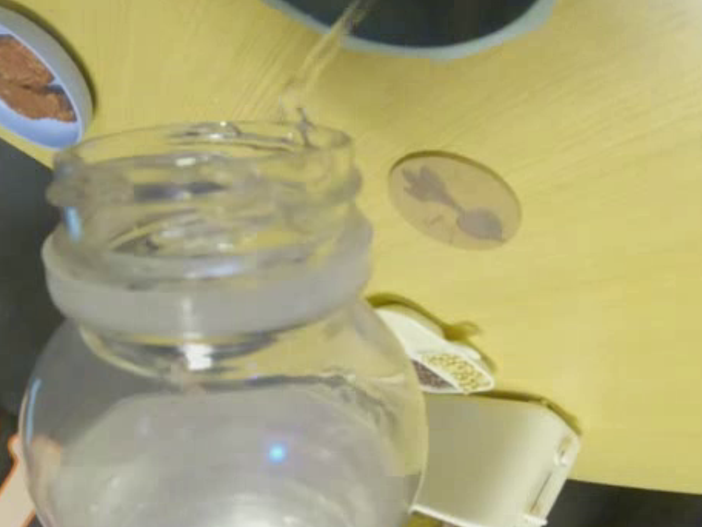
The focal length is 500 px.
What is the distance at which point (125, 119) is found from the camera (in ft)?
1.336

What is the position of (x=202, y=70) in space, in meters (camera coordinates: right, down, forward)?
(-0.094, -0.158, 0.319)

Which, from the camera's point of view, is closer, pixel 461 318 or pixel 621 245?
pixel 621 245

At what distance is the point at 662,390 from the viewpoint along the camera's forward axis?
41.0 centimetres

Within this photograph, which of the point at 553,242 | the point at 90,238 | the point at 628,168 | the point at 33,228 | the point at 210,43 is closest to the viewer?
the point at 90,238

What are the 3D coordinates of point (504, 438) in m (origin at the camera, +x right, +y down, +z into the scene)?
(0.159, 0.188, 0.456)

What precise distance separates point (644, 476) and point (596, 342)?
0.384 m

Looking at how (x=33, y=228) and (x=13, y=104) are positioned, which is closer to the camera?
(x=13, y=104)

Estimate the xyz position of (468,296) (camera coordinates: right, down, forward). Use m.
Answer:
(0.106, 0.031, 0.441)

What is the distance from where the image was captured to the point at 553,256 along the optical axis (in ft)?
1.123

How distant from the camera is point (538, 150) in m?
0.266

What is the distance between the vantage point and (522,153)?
275 mm

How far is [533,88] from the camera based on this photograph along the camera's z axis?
0.233 m

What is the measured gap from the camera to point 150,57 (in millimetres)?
321

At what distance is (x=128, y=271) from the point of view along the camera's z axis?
2.27 inches

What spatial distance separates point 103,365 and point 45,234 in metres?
0.702

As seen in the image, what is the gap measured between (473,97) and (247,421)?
246mm

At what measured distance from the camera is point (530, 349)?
0.469 meters

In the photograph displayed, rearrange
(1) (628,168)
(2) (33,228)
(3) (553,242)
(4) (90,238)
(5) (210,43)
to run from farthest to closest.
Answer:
(2) (33,228) > (3) (553,242) > (5) (210,43) > (1) (628,168) > (4) (90,238)

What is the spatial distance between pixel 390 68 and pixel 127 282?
0.247m

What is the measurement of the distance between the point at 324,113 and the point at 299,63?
44 millimetres

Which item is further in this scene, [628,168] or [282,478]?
[628,168]

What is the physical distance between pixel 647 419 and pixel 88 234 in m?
0.584
